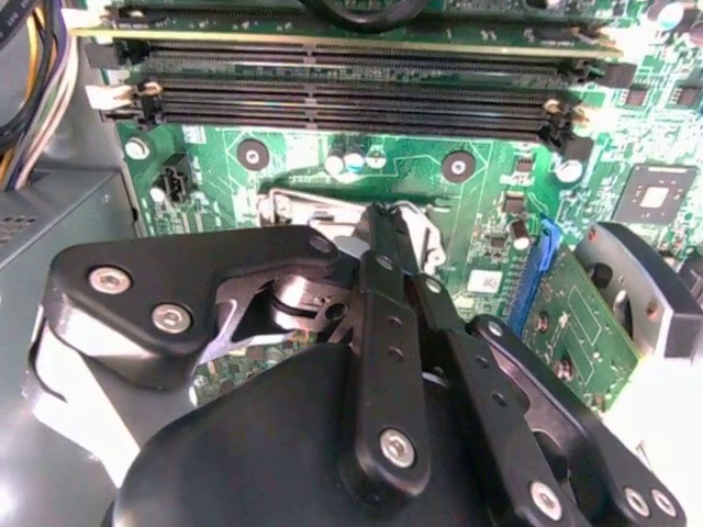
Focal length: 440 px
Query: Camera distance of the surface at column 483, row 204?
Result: ~16.7 cm.
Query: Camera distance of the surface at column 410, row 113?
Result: ~14.4 cm.
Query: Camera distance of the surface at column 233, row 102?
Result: ~14.5 cm.
